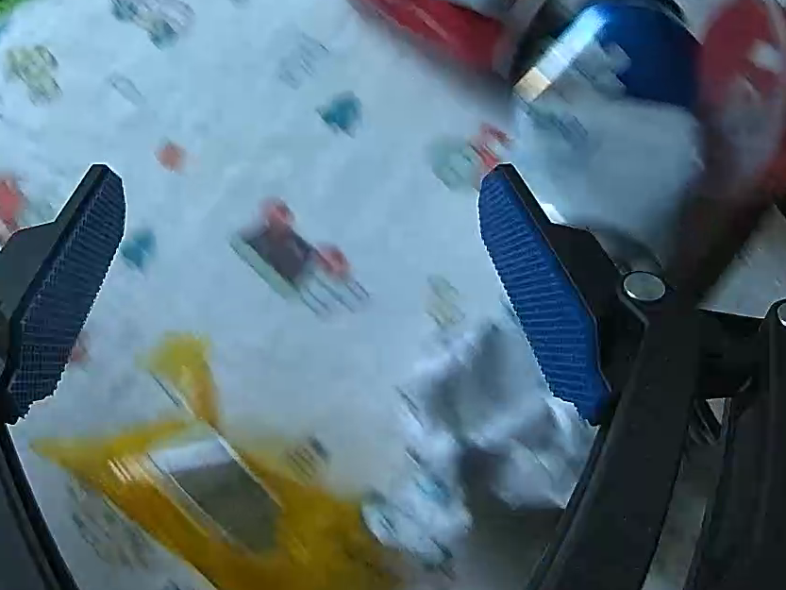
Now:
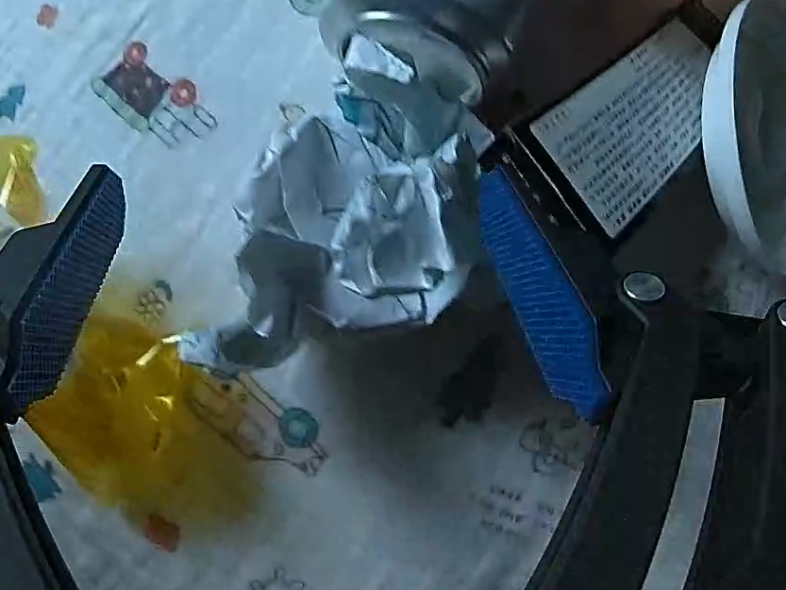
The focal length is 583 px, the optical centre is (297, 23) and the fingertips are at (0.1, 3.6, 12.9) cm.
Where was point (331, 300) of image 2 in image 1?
[505, 487]
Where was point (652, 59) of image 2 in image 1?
[756, 254]
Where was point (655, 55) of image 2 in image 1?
[758, 248]
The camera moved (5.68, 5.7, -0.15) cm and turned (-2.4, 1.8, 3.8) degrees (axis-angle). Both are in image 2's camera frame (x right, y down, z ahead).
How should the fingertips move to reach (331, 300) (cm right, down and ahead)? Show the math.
Match in image 1: (505, 487)
Lens distortion: too large to triangulate
Estimated depth ≈ 12.7 cm
Right of the camera ≈ 0.8 cm
Down from the camera ≈ 6.6 cm
Offset = (right, down, depth) - fingertips = (0.8, 6.6, 12.7) - (0.1, 3.6, 12.9) = (0.7, 3.0, -0.2) cm
Between the fingers? no
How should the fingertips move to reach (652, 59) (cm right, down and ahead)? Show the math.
Match in image 1: (756, 254)
Lens distortion: too large to triangulate
Estimated depth ≈ 16.0 cm
Right of the camera ≈ 11.3 cm
Down from the camera ≈ 1.2 cm
Offset = (right, down, depth) - fingertips = (11.3, 1.2, 16.0) - (0.1, 3.6, 12.9) = (11.2, -2.4, 3.1) cm
Between the fingers? no
